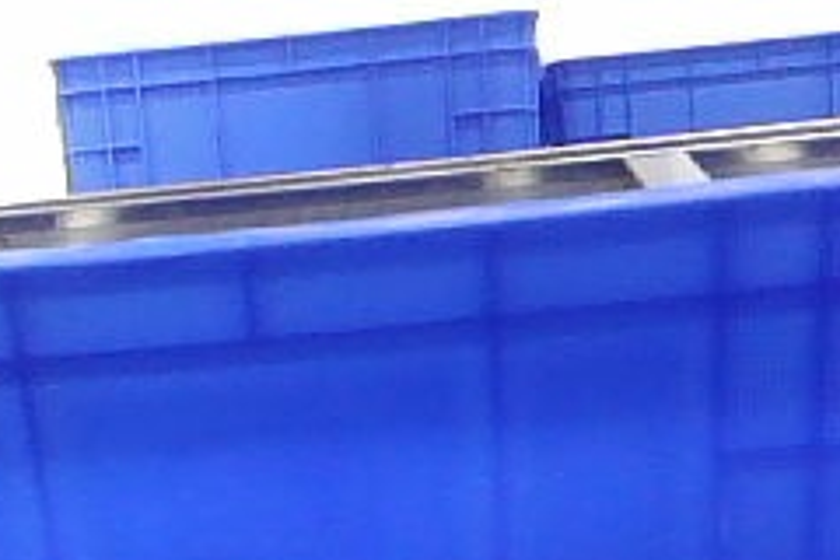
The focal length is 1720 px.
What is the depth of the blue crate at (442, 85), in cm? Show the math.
Real size ≈ 41.4 cm
Edge pixels: (65, 127), (538, 79)
Apparent size = √((538 - 65)² + (127 - 79)²) = 475 px
Distance = focal length · real size / apparent size = 1720 · 41.4 / 475 = 149.9 cm
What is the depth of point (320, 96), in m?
1.508
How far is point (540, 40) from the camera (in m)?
1.499
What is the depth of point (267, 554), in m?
0.532
